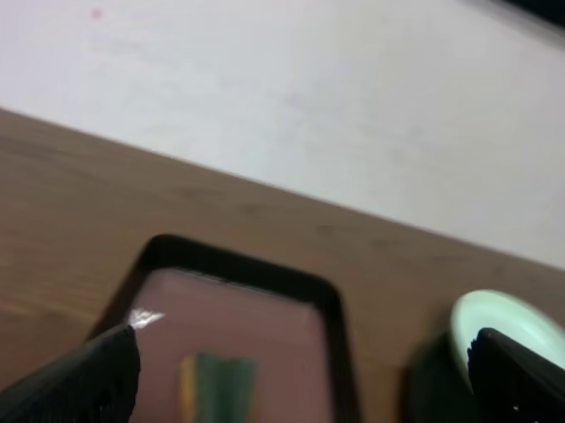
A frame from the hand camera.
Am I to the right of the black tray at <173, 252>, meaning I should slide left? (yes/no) Yes.
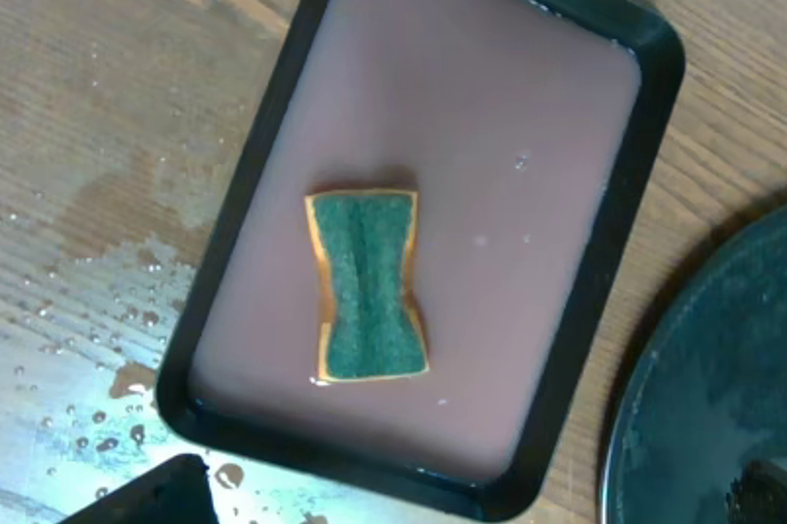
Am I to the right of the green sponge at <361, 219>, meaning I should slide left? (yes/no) Yes.
